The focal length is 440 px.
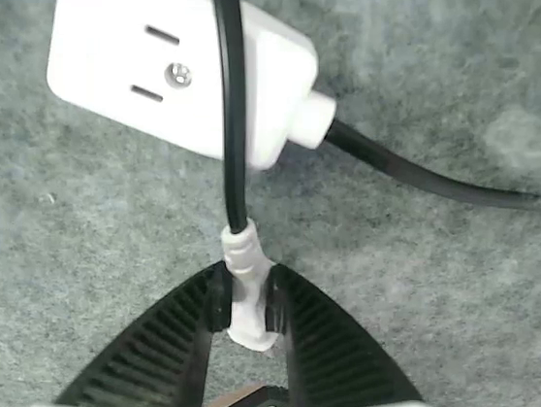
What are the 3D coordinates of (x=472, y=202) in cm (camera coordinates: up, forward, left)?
(0.0, 12.1, -5.6)

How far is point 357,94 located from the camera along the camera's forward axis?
0.350ft

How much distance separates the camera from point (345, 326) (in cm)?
10.1

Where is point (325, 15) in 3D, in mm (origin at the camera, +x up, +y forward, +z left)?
(42, 98, -12)

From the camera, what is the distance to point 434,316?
143 millimetres

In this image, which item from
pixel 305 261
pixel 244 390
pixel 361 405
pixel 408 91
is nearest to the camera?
pixel 361 405

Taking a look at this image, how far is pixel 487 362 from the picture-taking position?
154 millimetres

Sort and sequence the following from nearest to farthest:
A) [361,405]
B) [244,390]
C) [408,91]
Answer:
[361,405] → [408,91] → [244,390]

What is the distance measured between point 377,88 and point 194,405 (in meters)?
0.082

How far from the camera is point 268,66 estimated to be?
3.30 inches

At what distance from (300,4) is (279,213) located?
0.176ft

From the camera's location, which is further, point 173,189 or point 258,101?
point 173,189

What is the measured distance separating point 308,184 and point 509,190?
0.055 metres

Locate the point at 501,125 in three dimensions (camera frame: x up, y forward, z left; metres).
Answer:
(0.020, 0.110, -0.059)

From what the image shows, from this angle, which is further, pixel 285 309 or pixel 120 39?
pixel 285 309

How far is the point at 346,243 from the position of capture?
128 mm

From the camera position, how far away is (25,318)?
0.145 meters

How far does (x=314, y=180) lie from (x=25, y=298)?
0.325 ft

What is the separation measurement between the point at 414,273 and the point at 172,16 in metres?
0.099

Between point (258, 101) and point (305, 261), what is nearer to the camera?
point (258, 101)

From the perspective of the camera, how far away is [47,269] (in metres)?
0.135

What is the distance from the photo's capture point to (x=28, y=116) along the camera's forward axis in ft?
0.363

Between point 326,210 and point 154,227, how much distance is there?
4.9 centimetres
